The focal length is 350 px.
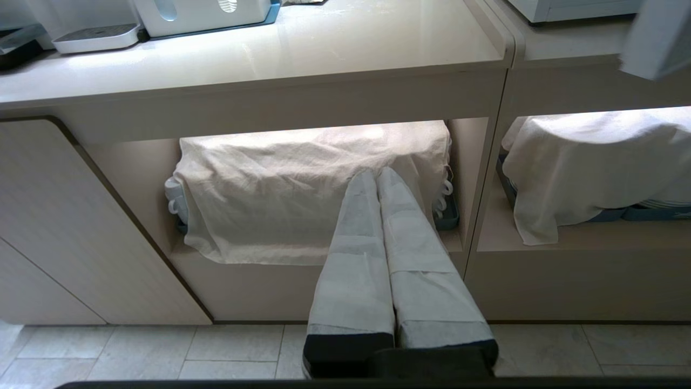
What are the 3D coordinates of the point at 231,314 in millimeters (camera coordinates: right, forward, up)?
(-391, 1213, -397)

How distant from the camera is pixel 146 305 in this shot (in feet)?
3.924

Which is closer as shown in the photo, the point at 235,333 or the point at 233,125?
the point at 233,125

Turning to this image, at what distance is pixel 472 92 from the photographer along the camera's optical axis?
595 mm

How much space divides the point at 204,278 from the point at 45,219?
0.426 meters

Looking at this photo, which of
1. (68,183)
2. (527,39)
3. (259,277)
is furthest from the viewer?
(259,277)

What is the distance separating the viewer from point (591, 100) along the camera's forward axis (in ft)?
1.938

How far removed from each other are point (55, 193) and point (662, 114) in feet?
4.618

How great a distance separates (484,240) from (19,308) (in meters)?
1.643

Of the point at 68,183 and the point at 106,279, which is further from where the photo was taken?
the point at 106,279

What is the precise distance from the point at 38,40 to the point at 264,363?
1092 mm

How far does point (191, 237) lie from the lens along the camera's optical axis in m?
1.001

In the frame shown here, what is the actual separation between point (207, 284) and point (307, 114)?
0.708 meters

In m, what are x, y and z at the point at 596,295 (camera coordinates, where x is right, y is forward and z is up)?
(0.729, 1.014, -0.279)

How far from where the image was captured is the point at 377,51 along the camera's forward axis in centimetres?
62.8

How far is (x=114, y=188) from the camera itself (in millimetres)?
817

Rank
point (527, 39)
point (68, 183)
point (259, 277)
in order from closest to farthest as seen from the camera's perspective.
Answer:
1. point (527, 39)
2. point (68, 183)
3. point (259, 277)

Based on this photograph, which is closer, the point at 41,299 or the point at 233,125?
the point at 233,125

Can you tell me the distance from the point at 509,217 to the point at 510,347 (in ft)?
1.501

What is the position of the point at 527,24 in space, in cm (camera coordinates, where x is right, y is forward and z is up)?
(33.2, 64.0, 32.0)

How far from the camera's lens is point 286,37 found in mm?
739

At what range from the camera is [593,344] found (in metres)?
1.101

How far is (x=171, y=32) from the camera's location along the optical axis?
2.718 feet
